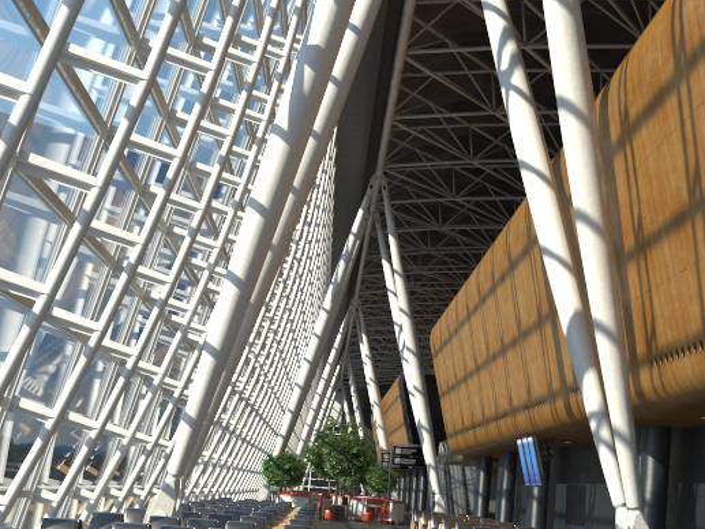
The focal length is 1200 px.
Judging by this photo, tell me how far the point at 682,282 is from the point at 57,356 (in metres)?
8.31

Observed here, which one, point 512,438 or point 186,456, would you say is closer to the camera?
point 186,456

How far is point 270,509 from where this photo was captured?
26068 mm

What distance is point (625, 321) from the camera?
62.8 ft

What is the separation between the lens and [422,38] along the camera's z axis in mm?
42320

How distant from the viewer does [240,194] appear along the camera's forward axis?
20014mm

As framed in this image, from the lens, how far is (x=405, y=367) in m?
54.1

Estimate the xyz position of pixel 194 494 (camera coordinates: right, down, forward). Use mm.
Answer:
(-4641, 6719, 35030)

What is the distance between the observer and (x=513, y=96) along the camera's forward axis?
22385 millimetres

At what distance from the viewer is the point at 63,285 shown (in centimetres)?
1506

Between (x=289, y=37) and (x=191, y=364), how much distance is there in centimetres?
607

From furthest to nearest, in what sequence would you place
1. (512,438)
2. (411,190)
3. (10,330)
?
(411,190) > (512,438) > (10,330)

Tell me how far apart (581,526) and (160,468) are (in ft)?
38.0

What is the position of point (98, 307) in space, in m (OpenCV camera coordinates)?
(-3.48, 0.62, 16.92)

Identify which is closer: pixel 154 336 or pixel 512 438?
pixel 154 336

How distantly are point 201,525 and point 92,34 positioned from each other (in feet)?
23.4

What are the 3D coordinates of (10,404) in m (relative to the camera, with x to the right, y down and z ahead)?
(-3.92, 1.62, 14.03)

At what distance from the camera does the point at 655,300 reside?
17.4 metres

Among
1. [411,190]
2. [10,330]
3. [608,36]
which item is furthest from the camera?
[411,190]

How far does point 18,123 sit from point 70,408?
914 centimetres

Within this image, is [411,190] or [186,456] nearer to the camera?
[186,456]

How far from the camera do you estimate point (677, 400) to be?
17565 mm

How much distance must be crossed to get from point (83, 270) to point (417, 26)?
27.2 metres
